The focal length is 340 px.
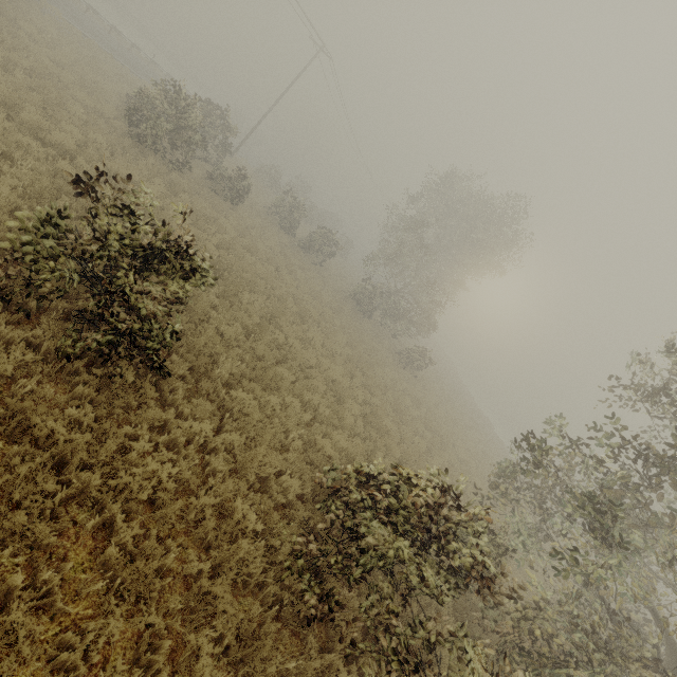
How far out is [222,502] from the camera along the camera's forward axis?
19.0ft

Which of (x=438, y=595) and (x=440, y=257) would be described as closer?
(x=438, y=595)

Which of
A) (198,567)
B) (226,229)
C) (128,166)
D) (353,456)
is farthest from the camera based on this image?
(226,229)

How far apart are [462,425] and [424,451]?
35.8 ft

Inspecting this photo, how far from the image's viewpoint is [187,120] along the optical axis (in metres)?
14.4

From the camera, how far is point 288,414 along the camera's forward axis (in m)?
8.88

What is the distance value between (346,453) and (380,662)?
524 centimetres

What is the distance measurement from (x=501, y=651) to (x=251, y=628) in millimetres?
6487

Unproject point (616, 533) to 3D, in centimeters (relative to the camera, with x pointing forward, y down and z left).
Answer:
(671, 387, -551)

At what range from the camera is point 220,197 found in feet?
64.0

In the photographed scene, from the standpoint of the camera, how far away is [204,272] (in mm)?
5797

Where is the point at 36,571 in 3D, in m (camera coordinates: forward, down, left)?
(3.48, 2.40, 3.11)

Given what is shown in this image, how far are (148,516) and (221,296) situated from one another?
23.8 ft

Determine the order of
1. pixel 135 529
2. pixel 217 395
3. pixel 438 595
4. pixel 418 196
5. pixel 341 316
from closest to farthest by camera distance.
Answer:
pixel 135 529 → pixel 438 595 → pixel 217 395 → pixel 341 316 → pixel 418 196

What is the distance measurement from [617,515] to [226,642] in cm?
660

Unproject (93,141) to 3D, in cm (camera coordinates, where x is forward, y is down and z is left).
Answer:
(1122, -654, 812)

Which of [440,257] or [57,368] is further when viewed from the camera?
[440,257]

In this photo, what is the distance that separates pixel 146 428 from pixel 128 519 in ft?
4.24

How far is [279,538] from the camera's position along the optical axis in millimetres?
5691

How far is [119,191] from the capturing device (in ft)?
17.1

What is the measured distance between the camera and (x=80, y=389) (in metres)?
5.02

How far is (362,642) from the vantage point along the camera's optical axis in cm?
565

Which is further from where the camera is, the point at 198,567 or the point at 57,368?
the point at 57,368
